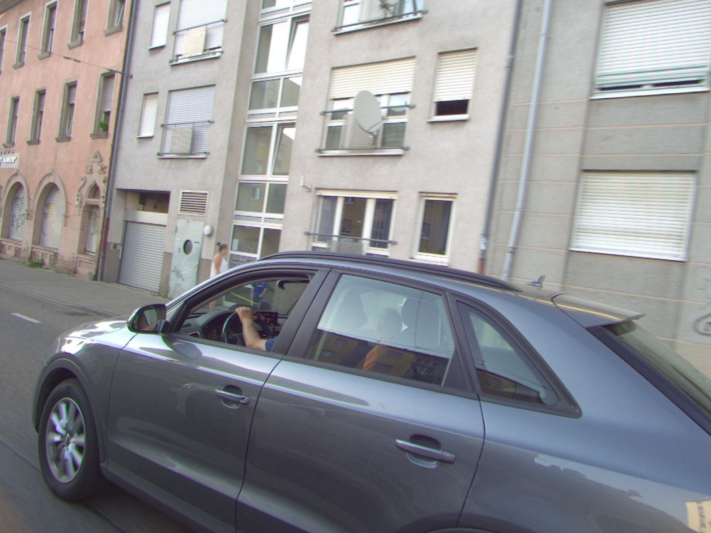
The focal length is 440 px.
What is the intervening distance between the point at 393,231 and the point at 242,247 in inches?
221

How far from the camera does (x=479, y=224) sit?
315 inches

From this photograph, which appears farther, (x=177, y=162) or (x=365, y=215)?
(x=177, y=162)

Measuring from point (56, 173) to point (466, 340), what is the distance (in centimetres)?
2005

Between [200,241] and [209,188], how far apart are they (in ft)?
4.65

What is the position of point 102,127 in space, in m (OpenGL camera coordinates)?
(-8.82, 4.65, -15.93)

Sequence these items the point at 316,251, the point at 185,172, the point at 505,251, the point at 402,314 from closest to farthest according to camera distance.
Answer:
the point at 402,314
the point at 505,251
the point at 316,251
the point at 185,172

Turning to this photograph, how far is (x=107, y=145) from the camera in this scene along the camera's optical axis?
15.5 meters

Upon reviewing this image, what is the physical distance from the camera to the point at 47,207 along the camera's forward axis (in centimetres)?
1873

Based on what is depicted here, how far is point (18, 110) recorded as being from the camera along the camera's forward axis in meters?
20.7

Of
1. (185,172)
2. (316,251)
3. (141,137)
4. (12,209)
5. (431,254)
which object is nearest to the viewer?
(431,254)

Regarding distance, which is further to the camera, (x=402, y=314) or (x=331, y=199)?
(x=331, y=199)

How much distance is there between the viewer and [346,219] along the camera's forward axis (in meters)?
11.6

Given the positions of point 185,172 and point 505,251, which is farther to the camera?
point 185,172

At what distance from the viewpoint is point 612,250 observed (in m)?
6.91

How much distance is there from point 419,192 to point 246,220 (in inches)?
215

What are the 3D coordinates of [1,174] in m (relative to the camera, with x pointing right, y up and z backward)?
(-16.43, 4.10, -21.43)

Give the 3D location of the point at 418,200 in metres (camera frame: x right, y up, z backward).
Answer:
(1.28, 1.26, -8.79)

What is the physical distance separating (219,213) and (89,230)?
7311 mm

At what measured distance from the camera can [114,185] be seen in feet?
49.2

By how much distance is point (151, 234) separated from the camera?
1442cm

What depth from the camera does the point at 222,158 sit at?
12126 mm

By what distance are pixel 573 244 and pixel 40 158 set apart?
20.6m
